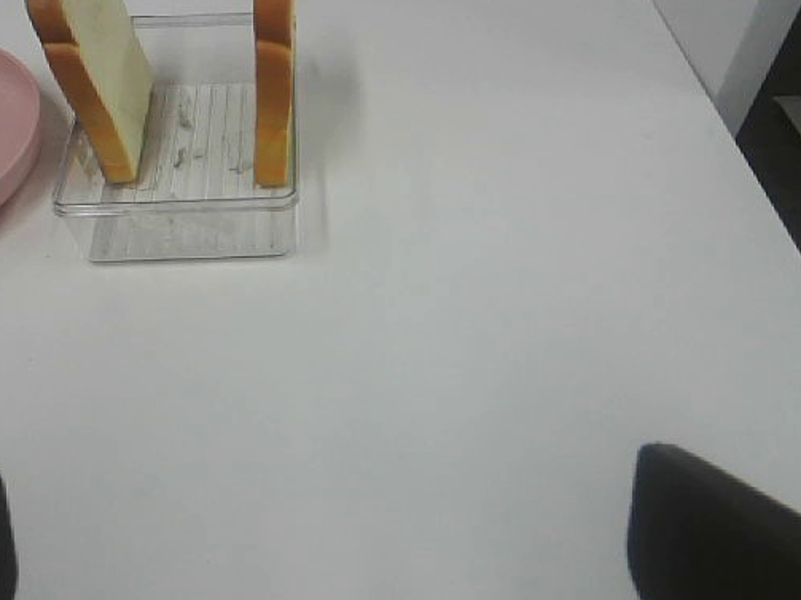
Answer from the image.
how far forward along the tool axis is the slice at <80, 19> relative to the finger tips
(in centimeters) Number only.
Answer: 34.0
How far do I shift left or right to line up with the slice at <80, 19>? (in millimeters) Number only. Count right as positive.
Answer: -111
